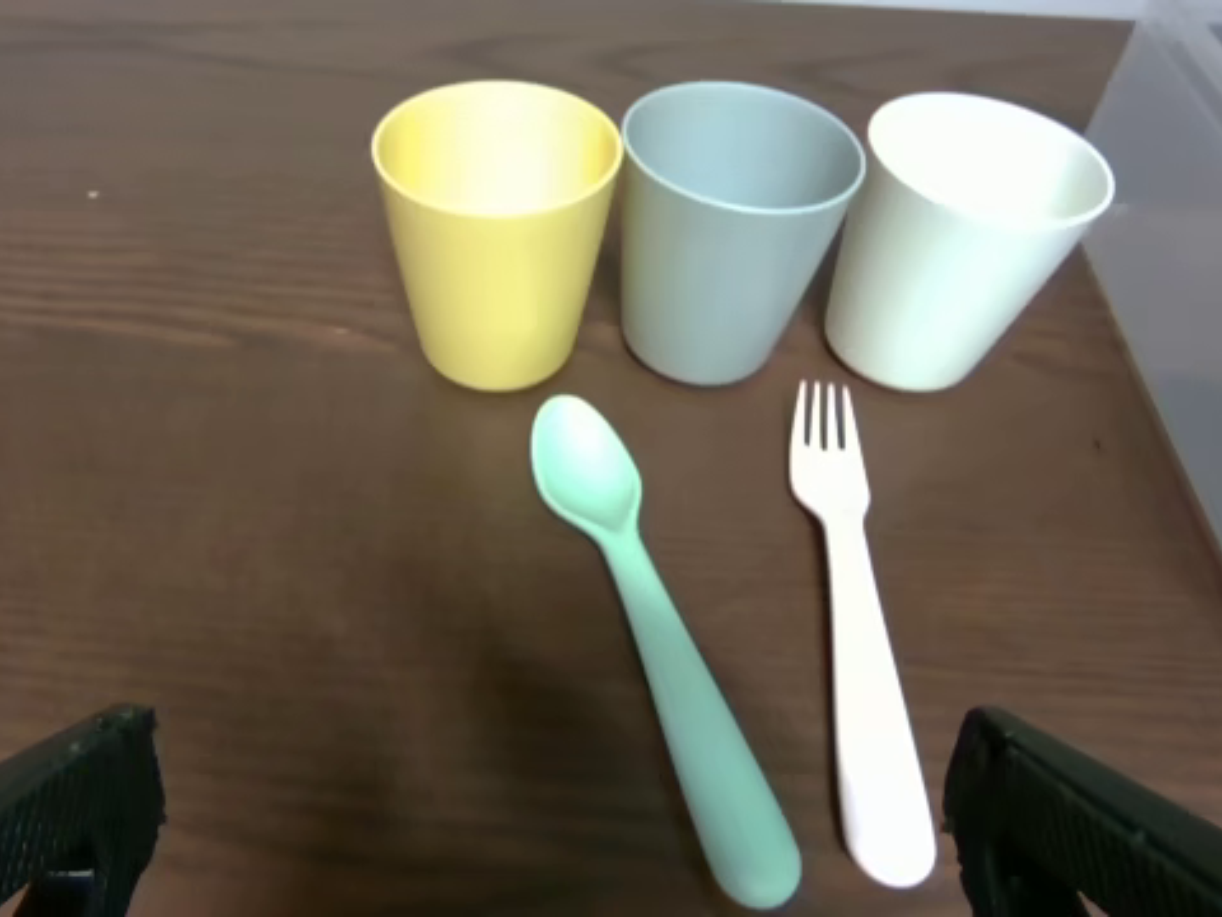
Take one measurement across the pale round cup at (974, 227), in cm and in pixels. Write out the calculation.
Actual span ~ 9.9 cm
Edges: (937, 388), (1004, 103)
Span in pixels = sqrt((1004 - 937)**2 + (388 - 103)**2) = 293 px
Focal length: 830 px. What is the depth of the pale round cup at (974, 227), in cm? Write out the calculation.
Distance = focal length * actual span / span in pixels = 830 * 9.9 / 293 = 28.0 cm
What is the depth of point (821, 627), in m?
0.243
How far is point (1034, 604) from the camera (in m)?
0.252
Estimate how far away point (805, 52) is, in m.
0.494
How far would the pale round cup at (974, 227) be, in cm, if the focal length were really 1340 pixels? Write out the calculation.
Distance = focal length * actual span / span in pixels = 1340 * 9.9 / 293 = 45.3 cm
